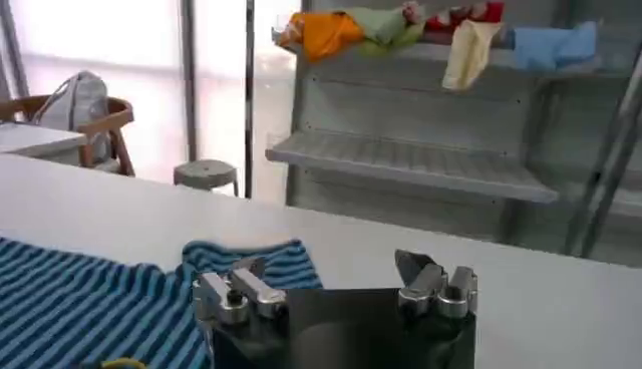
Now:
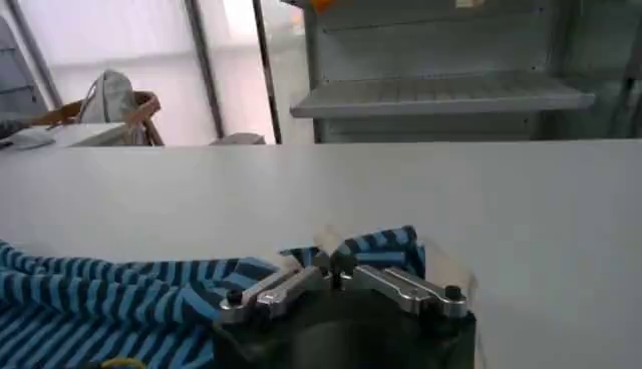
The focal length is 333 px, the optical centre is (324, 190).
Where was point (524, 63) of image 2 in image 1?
[497, 147]
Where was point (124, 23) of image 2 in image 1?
[115, 29]
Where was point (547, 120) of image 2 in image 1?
[514, 205]
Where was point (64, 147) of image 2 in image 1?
[1, 152]
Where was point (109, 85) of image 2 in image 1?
[83, 86]
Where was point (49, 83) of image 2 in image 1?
[18, 68]
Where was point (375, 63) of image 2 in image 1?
[359, 119]
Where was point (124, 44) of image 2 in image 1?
[110, 49]
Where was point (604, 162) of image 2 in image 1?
[570, 284]
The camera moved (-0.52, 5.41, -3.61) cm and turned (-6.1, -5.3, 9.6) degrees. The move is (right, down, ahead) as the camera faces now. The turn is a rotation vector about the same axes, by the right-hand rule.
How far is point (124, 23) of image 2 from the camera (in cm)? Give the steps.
In image 1: (115, 29)
Lens distortion: small
Corrected for the turn = (115, 29) rotated by (6.1, 5.3, -9.6) degrees = (120, 29)
Disparity in y = 29 − 23 = 6 px, too small to triangulate
Depth ≈ 182.4 cm
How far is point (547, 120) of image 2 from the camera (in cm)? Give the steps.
In image 1: (514, 205)
Lens distortion: small
Corrected for the turn = (514, 205) rotated by (6.1, 5.3, -9.6) degrees = (555, 133)
Disparity in y = 133 − 120 = 13 px
Pixels from centre = 133 − 190 = -57 px
Depth = (focal length × move down − pixels from centre × move ahead) ÷ disparity = (333 × 5.41 − (-57) × (-3.61)) ÷ 13 = (1801.53 − 205.77) ÷ 13 = 1595.76 ÷ 13 = 122.8 cm
